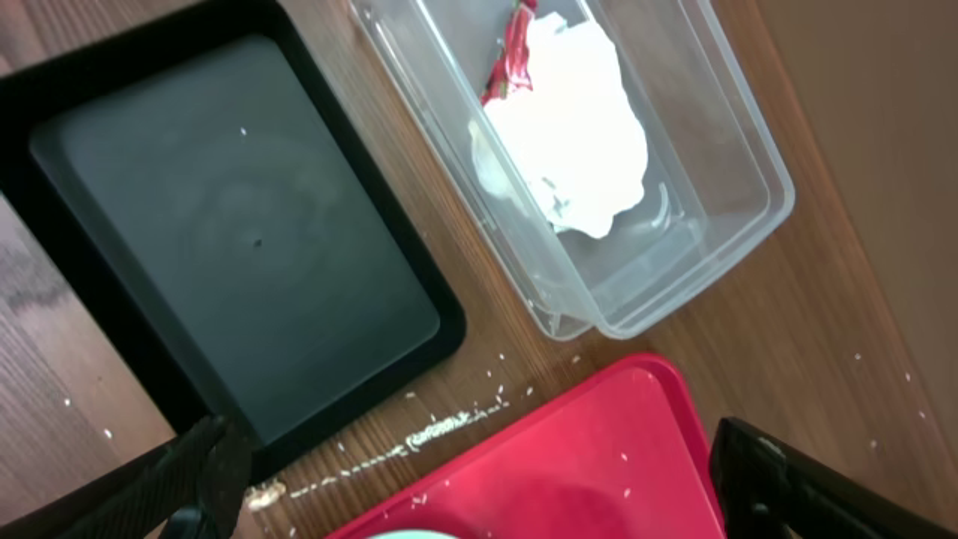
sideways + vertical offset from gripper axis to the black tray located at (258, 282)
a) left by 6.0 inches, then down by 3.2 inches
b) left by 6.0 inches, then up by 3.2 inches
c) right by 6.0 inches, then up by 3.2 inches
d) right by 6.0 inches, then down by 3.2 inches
a)
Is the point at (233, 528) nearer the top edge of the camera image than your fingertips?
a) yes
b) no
b)
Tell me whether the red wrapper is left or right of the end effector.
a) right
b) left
a)
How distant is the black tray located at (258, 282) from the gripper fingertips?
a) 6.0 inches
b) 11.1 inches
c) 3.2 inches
b)
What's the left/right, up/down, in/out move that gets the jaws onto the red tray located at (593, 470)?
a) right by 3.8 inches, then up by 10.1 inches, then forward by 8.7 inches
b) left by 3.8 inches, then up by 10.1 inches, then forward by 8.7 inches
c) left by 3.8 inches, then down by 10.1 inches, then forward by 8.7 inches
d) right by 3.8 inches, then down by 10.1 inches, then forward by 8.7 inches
d)
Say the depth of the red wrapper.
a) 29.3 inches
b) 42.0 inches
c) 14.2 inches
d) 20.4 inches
c)
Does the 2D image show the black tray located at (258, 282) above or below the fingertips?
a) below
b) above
b)
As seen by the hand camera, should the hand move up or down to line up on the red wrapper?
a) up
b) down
a)
